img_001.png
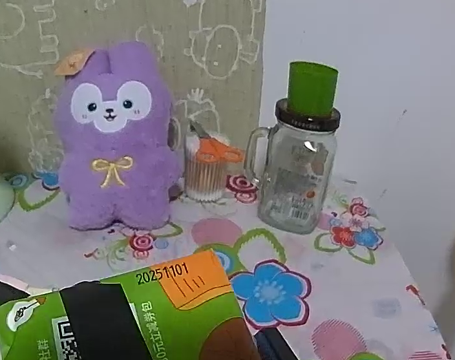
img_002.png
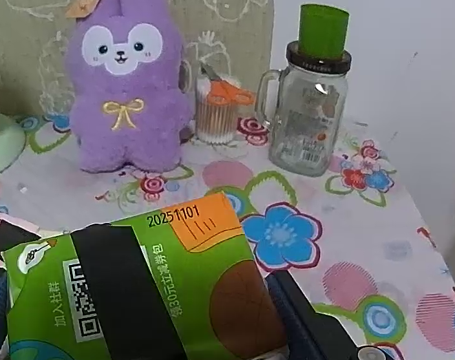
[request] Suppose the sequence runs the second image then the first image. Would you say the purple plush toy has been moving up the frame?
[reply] no
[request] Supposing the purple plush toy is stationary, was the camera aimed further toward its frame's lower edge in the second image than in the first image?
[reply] yes
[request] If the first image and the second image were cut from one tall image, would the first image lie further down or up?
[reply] up
